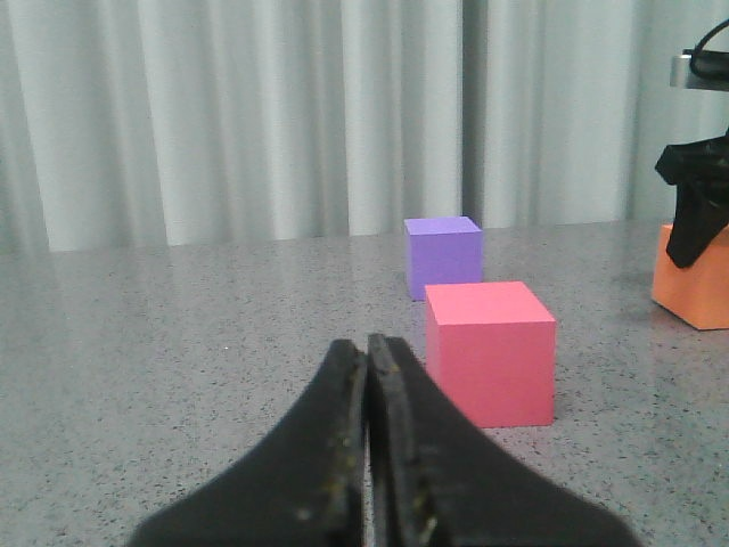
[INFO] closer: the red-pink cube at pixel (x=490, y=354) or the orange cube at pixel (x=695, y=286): red-pink cube
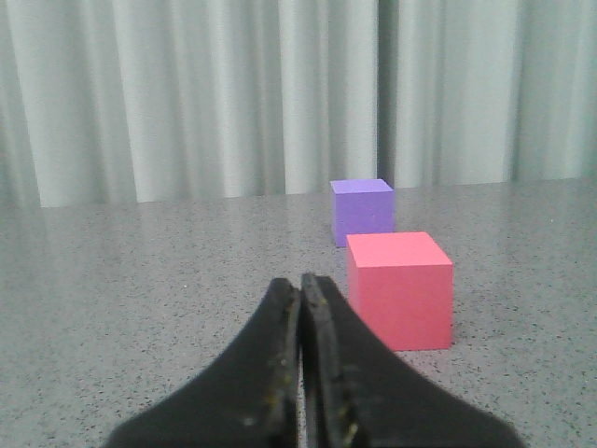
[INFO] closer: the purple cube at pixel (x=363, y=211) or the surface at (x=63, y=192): purple cube at pixel (x=363, y=211)
